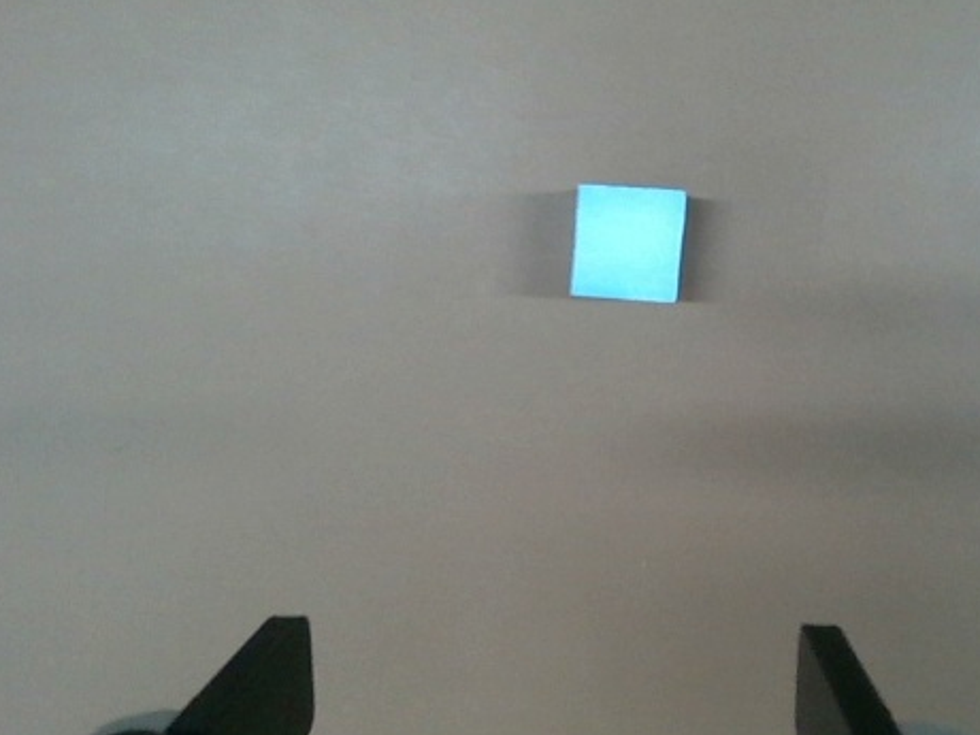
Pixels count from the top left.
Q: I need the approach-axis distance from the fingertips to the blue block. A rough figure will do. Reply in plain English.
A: Roughly 297 mm.
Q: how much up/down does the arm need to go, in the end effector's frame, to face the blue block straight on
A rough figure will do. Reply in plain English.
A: Looks like 108 mm up.
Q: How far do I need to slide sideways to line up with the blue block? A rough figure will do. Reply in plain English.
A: Close to 23 mm to the right.
